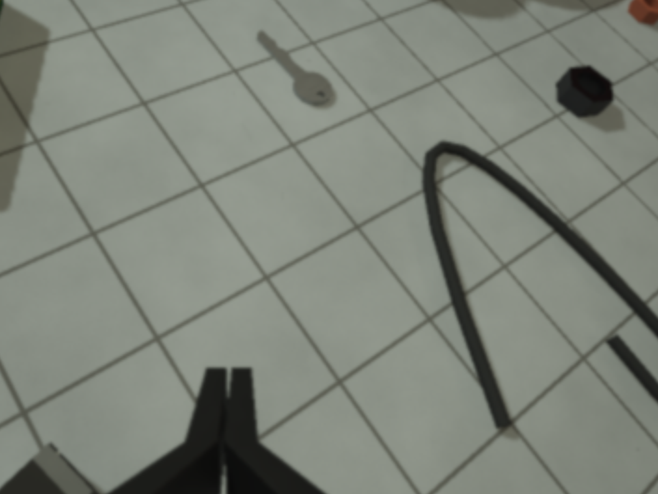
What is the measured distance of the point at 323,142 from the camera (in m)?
0.291

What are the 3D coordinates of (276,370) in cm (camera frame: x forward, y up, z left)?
(23.2, -4.6, 2.0)

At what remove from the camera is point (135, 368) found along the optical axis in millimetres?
216

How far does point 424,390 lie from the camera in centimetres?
24.6

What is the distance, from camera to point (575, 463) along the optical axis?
25.1 cm

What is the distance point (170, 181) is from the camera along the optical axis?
0.256 m

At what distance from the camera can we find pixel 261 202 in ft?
0.869

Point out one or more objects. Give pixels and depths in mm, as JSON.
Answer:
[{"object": "key", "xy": [302, 79], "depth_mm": 302}, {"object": "nut", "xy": [580, 99], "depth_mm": 344}]

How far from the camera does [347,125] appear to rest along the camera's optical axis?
0.300 m

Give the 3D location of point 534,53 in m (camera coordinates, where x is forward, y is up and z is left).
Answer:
(0.370, 0.115, -0.121)

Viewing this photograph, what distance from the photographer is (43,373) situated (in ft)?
0.676
